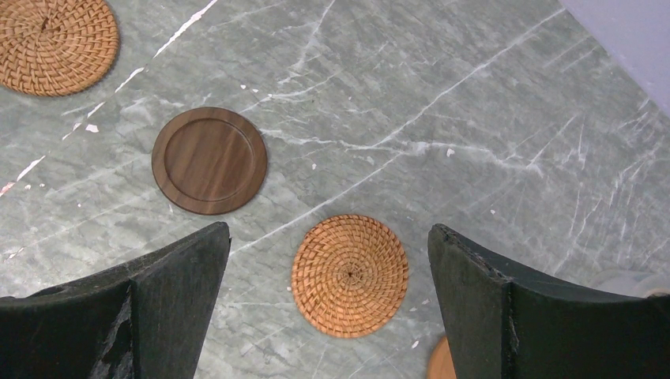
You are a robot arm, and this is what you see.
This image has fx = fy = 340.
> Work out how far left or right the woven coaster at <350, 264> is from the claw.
Right 1.4 centimetres.
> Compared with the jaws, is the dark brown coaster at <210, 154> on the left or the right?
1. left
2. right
1
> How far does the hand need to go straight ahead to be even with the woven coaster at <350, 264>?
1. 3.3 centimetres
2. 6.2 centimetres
2
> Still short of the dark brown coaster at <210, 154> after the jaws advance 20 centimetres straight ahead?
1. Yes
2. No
2
